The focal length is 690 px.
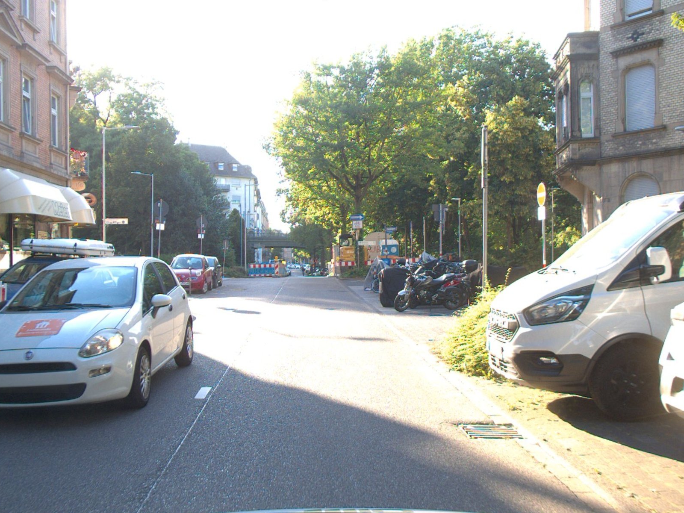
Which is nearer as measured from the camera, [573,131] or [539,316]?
[539,316]

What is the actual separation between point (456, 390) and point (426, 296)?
35.0 feet

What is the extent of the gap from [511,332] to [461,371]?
7.12 feet

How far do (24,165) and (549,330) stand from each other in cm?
2061

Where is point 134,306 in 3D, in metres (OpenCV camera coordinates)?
(-2.21, 0.51, 7.28)

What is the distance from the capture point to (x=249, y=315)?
17290mm

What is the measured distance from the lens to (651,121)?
79.7ft

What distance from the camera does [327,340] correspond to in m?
12.3

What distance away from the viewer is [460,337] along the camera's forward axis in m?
9.93

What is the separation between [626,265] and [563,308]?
27.4 inches

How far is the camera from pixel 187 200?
190ft

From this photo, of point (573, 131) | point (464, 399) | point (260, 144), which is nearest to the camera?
point (464, 399)

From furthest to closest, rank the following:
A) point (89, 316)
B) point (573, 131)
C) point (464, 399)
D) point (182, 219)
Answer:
1. point (182, 219)
2. point (573, 131)
3. point (464, 399)
4. point (89, 316)

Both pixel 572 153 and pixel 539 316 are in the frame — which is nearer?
pixel 539 316

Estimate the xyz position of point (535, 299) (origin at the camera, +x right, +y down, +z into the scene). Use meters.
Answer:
(1.86, 0.40, 6.73)

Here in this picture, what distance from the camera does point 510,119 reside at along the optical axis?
42804 millimetres

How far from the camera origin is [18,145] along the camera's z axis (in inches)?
878

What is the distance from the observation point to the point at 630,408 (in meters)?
6.29

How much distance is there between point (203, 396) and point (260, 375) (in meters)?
1.30

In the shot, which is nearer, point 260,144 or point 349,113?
point 349,113

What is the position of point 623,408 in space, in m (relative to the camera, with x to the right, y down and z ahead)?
(2.55, 1.30, 6.32)

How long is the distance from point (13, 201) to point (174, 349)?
44.7 ft

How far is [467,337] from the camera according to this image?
32.3 feet
